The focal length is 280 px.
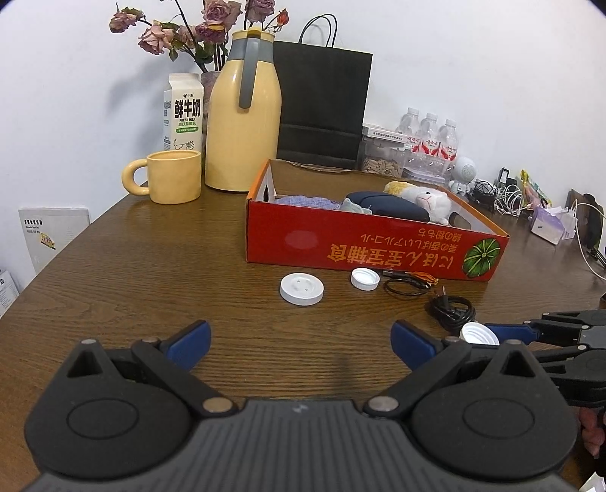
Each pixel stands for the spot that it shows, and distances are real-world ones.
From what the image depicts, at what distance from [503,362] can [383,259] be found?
238 mm

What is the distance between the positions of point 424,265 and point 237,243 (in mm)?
226

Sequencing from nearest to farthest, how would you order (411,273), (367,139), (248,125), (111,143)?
(411,273) → (248,125) → (367,139) → (111,143)

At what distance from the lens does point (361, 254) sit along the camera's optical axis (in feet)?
0.983

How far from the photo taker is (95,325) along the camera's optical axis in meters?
0.188

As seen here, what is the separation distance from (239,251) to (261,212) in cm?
7.2

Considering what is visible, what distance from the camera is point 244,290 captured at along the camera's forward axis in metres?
0.262

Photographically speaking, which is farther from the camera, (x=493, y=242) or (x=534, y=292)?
(x=534, y=292)

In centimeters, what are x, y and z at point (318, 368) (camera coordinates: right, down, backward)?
(1.3, 8.3, -19.3)

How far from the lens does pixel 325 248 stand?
29.5cm

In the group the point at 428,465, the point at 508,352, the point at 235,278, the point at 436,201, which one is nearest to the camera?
the point at 428,465

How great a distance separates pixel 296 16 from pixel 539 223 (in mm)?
861

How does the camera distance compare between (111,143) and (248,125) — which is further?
(111,143)

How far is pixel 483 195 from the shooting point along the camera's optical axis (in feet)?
2.401

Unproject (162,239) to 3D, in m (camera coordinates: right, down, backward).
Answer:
(-0.176, -0.017, -0.328)

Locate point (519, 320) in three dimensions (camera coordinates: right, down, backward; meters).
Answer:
(0.262, 0.082, -0.259)

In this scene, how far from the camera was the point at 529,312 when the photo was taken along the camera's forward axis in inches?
10.79

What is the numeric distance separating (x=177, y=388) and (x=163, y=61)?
821 mm

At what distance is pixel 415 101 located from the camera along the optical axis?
668mm

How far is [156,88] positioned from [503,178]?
1.103 m

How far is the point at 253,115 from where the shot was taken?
444mm

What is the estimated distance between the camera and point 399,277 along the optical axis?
1.004 ft

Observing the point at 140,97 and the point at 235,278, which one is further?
the point at 140,97
